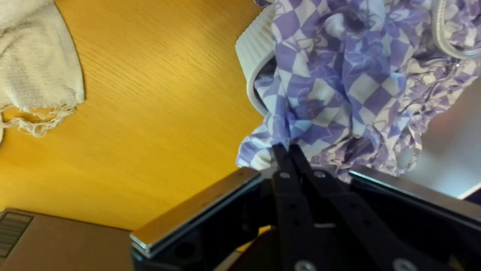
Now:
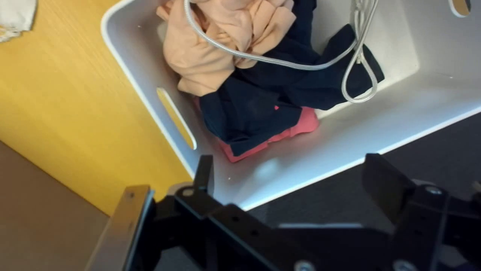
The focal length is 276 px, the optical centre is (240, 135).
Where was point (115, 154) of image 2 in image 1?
hidden
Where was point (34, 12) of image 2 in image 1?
[83, 79]
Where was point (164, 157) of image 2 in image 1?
hidden
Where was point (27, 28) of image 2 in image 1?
[80, 100]
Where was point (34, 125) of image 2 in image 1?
[122, 197]
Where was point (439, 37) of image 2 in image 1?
out of view
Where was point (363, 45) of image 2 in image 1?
out of view
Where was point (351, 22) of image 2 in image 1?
out of view
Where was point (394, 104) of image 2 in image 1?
out of view
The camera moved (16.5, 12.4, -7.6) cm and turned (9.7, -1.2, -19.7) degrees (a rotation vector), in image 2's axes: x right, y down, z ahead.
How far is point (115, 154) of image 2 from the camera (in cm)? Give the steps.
Match in image 1: hidden, so can't triangulate
Depth ≈ 53.0 cm
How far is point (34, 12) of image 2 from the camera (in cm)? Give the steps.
Match in image 1: (83, 79)
Lens distortion: small
Corrected for the turn = (83, 79) rotated by (-9.7, 1.2, 19.7) degrees = (115, 80)
Disparity in x = 115 − 34 = 81 px
Pixels from centre = 115 − 240 = -125 px
Depth = (focal length × move right − pixels from centre × move ahead) / disparity = (276 × 16.5 − (-125) × (-7.6)) / 81 = (4554 − 950) / 81 = 3604 / 81 = 44.5 cm
